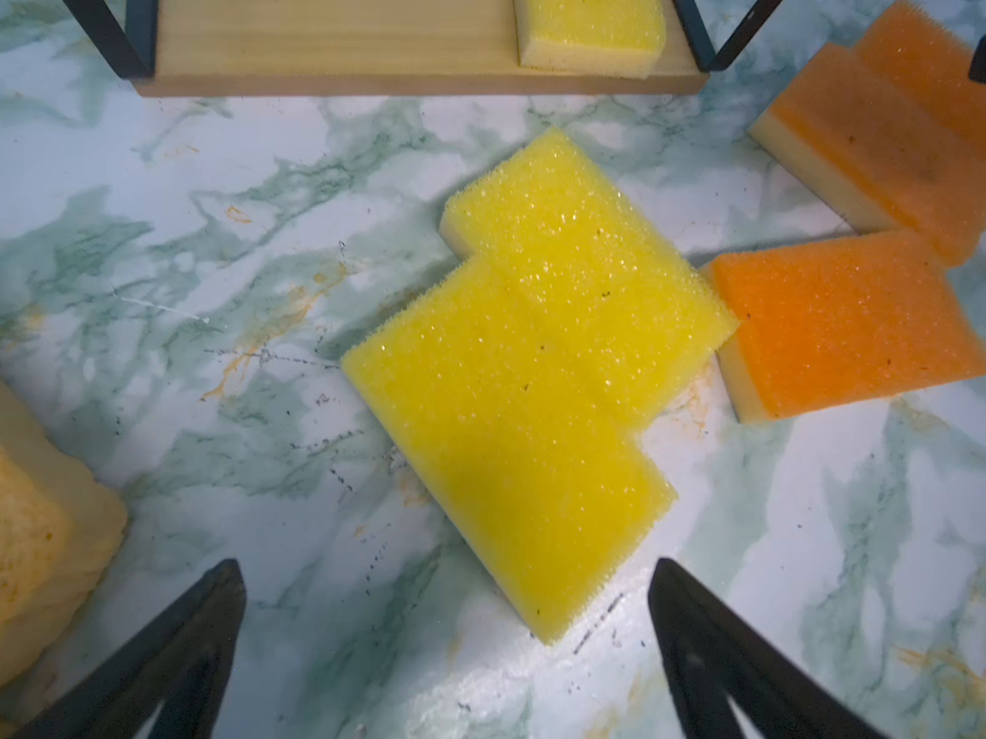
Q: Suppose the placed yellow sponge at <539, 478> got nudged directly toward the orange sponge at <856, 327>. Would it move to the left or right in the image?
A: right B: left
A: A
Q: To line the orange sponge at <856, 327> up vertically with the bright yellow rectangular sponge at <593, 37> in the picture, must the orange sponge at <856, 327> slide to the right?
A: no B: yes
A: A
Q: If the bright yellow rectangular sponge at <593, 37> were moved to the opposite side of the gripper, would it then be to the right of the gripper from the camera's view?
A: no B: yes
A: A
